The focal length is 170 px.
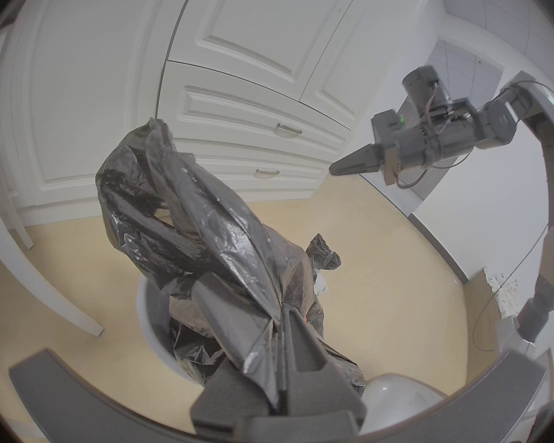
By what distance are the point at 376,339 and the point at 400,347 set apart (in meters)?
0.14

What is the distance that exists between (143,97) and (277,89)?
1.159ft

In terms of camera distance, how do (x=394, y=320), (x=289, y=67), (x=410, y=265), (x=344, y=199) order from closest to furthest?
(x=289, y=67) → (x=394, y=320) → (x=410, y=265) → (x=344, y=199)

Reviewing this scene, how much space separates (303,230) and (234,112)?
53.9 centimetres

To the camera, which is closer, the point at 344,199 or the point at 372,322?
the point at 372,322

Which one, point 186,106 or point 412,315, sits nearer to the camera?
point 186,106

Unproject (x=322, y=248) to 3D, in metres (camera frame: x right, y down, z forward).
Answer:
(0.128, 0.076, 0.462)

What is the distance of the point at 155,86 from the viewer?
9.93 inches

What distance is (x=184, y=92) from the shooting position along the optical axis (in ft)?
0.97

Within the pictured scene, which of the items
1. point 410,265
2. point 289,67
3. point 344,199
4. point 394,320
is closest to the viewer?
point 289,67

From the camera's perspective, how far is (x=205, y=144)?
0.43 m

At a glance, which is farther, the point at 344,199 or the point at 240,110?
the point at 344,199

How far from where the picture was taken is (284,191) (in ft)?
2.67

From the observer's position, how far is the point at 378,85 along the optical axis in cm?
55.6

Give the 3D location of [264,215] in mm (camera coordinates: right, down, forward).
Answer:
(-53, -27, 718)

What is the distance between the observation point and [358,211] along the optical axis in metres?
1.21

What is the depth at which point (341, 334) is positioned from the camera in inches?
17.36

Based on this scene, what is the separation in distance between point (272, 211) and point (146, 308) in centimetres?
65.4

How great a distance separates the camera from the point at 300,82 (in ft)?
1.39

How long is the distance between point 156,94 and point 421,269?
164.3 cm

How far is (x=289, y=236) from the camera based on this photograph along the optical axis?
0.69 metres

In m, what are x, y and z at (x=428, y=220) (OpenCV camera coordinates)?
(1.773, -0.005, 1.565)

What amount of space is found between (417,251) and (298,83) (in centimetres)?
155.6
